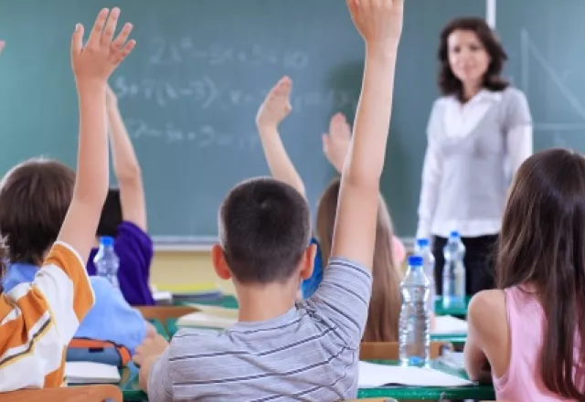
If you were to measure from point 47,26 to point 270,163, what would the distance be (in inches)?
86.9

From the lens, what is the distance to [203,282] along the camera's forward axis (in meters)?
4.99

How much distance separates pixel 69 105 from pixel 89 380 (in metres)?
3.01

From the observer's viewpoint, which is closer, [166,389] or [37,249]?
[166,389]

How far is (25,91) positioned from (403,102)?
2.13 m

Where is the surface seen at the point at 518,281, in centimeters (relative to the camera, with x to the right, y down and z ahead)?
(53, 19, 205)

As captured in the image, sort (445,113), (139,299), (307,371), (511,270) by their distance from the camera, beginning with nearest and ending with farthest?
(307,371)
(511,270)
(139,299)
(445,113)

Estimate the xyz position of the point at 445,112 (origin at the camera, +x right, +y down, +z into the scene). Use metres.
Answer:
(0.82, -0.48, 4.71)

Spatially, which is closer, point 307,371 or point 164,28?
point 307,371

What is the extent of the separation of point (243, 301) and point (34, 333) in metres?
0.38

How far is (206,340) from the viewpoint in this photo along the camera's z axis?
1.59 m

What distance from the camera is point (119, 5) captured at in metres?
4.91

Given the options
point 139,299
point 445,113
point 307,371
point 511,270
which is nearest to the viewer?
point 307,371

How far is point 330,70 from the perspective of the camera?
196 inches

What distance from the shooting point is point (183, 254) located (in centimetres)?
495

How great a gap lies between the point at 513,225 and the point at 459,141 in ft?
8.34

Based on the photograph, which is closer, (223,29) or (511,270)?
(511,270)

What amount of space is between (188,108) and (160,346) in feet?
9.13

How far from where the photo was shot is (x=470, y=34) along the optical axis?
4613 millimetres

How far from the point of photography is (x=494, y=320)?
77.6 inches

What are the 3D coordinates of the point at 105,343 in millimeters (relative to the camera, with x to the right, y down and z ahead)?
(-497, 380, 2328)

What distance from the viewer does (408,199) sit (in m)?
5.04

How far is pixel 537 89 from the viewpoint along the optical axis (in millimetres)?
5035
